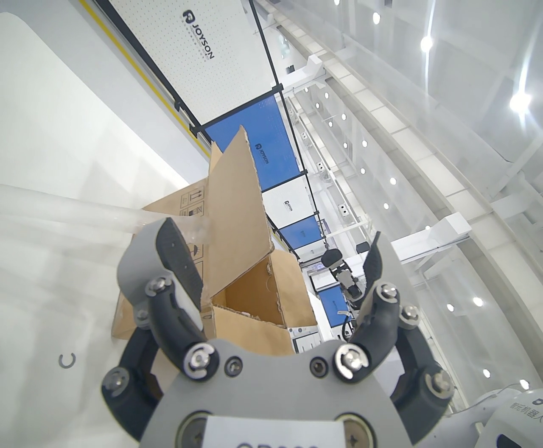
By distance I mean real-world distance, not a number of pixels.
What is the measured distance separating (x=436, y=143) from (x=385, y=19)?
3.110 m

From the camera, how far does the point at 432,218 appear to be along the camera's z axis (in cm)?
476.6

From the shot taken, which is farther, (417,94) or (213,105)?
(417,94)

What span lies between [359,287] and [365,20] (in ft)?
23.428

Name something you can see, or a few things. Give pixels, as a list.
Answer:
- small C-shaped ring [67,360]

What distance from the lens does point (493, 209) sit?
12.432ft

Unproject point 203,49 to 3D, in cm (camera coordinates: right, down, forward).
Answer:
(-67.5, -161.9, 178.9)

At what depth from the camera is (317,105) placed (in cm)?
750.3

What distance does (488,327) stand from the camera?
407.9 cm

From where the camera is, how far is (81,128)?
1.081ft

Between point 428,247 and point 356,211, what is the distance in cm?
278.5

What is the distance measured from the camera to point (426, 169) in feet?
14.639

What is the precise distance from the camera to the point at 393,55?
14.984 ft

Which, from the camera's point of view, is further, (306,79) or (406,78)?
(306,79)

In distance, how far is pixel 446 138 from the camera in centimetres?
428.0

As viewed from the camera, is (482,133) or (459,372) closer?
(482,133)

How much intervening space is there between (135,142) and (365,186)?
24.047 ft

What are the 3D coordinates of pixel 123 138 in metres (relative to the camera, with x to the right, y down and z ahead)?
(-0.328, -0.185, 0.418)
